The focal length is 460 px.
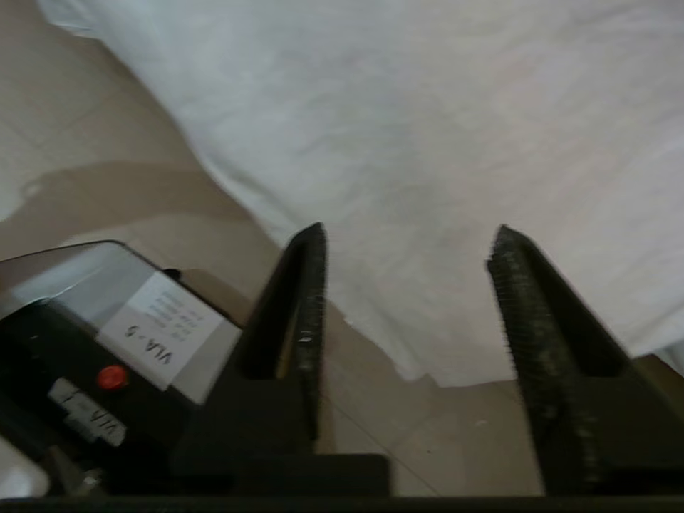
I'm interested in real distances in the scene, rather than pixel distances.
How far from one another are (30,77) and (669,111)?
1.122 m

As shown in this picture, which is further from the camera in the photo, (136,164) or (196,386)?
(136,164)

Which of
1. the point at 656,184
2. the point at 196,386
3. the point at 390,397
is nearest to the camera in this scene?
the point at 656,184

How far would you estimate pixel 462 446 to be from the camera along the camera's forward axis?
716mm

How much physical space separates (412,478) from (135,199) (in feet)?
2.287

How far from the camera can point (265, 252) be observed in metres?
0.856

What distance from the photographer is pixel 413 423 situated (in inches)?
28.79

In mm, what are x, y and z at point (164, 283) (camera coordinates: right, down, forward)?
(-208, 31, 559)

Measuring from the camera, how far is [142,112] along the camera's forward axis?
3.144 feet

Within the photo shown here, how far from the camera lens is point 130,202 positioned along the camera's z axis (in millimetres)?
889

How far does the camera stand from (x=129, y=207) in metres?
0.885

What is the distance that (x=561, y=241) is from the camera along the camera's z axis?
299mm

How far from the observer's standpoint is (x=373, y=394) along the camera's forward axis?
750mm

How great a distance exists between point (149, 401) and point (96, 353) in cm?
8.3

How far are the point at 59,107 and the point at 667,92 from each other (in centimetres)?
104.4

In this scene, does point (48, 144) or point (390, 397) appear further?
point (48, 144)

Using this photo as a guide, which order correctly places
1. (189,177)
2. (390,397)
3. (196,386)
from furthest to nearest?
(189,177) → (390,397) → (196,386)

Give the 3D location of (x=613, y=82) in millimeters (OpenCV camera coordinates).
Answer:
(174, -111, 279)

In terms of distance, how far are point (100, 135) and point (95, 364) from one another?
0.586 meters

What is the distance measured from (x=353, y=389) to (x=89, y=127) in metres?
0.723

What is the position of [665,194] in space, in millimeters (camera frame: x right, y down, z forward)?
(197, -38, 264)

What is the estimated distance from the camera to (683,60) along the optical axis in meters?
0.260

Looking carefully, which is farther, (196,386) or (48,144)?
(48,144)
